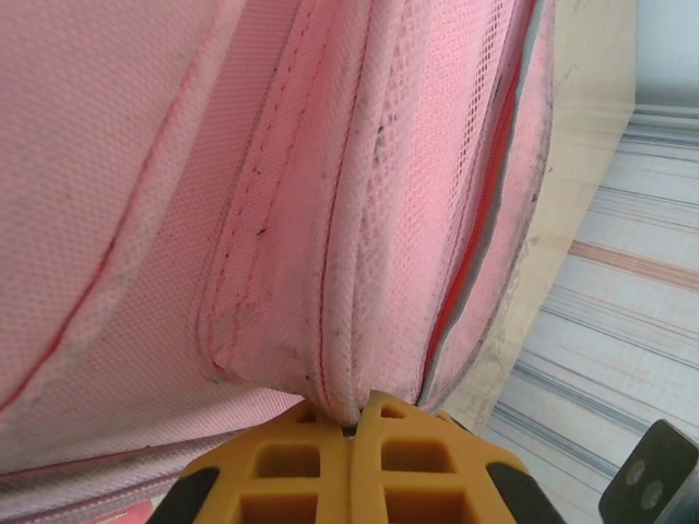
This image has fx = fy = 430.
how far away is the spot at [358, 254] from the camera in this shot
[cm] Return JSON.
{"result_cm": 6.4}
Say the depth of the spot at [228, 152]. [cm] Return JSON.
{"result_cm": 8.1}
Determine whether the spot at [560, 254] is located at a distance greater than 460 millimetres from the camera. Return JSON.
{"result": true}
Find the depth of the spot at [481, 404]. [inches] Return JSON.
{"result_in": 22.8}
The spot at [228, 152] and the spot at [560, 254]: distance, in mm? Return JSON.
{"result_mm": 647}
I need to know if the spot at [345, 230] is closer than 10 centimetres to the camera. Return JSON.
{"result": true}
